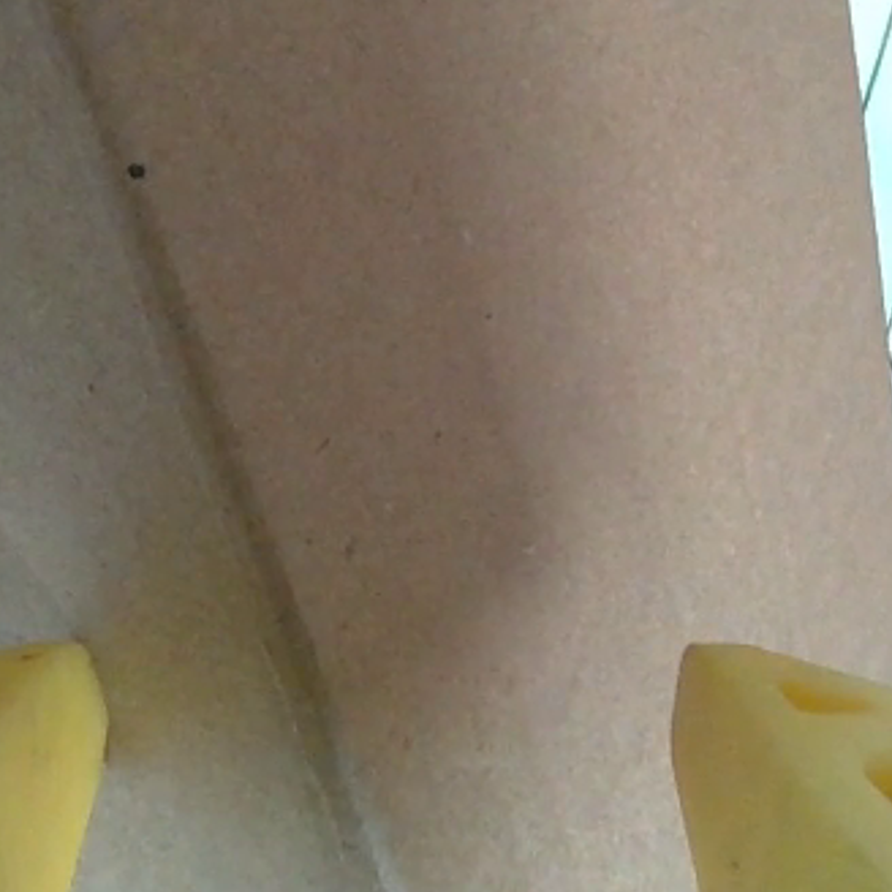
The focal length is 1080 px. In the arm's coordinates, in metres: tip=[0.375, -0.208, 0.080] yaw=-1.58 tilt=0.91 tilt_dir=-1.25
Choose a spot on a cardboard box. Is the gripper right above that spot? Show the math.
Cardboard box: at (425, 189)
Where the gripper would land: (380, 694)
Error right in the picture ≈ 0.008 m
Error up in the picture ≈ 0.044 m
Picture right, in the arm's axes = (cos(yaw), sin(yaw)) = (cos(-1.58), sin(-1.58)) = (-0.009, -1.000)
Picture up, in the arm's axes = (-sin(yaw), cos(yaw)) = (1.000, -0.009)
Move = error right · picture right + error up · picture up = 0.008 · (-0.009, -1.000) + 0.044 · (1.000, -0.009) = (0.044, -0.008) m
Target = tip + move = (0.375, -0.208) + (0.044, -0.008) = (0.419, -0.216) m
Length of the move = √(0.044² + (-0.008)²) = 0.045 m
Lined up (within 0.02 m)? 0.045 ≥ 0.02, so no
